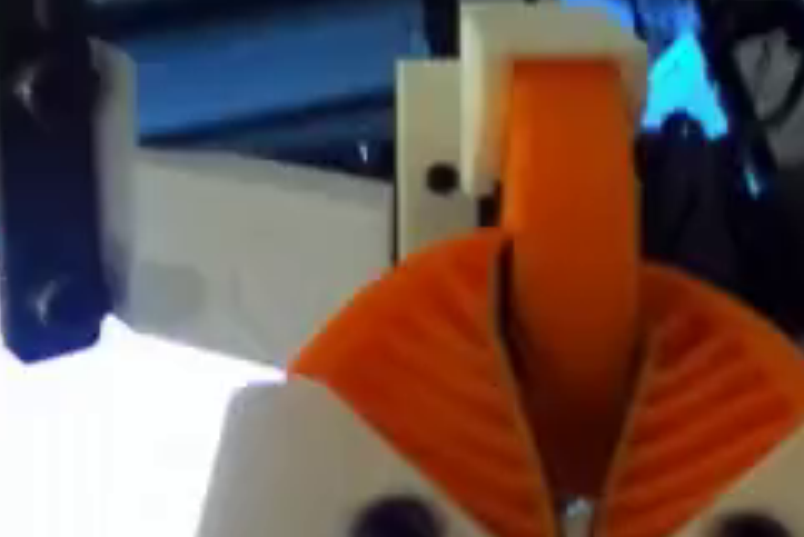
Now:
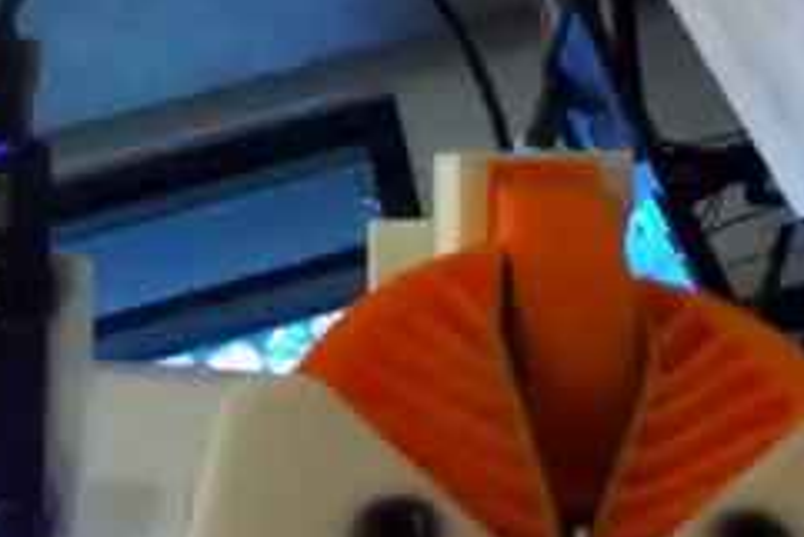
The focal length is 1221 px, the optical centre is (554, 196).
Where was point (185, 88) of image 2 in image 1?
out of view
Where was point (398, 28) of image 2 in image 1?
out of view
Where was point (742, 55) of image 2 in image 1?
out of view
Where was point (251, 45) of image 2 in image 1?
out of view
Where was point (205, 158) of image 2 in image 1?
out of view
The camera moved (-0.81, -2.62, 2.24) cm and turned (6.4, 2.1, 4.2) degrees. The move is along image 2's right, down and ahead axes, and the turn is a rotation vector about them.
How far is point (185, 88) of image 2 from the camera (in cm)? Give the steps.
Same point in image 1: out of view, so can't triangulate
Depth by eye ≈ 358.5 cm
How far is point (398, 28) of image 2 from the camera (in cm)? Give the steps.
Same point in image 1: out of view, so can't triangulate
Depth by eye ≈ 359.9 cm
